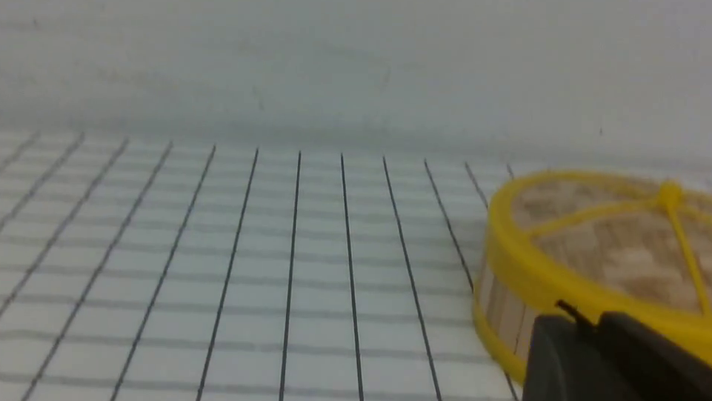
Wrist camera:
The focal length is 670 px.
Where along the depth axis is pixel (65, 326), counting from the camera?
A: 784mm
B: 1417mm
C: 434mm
C
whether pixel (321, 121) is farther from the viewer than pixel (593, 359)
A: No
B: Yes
B
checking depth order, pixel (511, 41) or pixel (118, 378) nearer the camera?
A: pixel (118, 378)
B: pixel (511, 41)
A
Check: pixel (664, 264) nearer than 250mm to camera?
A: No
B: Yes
A
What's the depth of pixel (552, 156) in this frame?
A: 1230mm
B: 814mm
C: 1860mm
B
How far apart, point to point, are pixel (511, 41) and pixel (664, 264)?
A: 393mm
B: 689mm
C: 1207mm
A
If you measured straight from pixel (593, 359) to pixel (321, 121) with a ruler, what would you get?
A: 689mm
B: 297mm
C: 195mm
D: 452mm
A
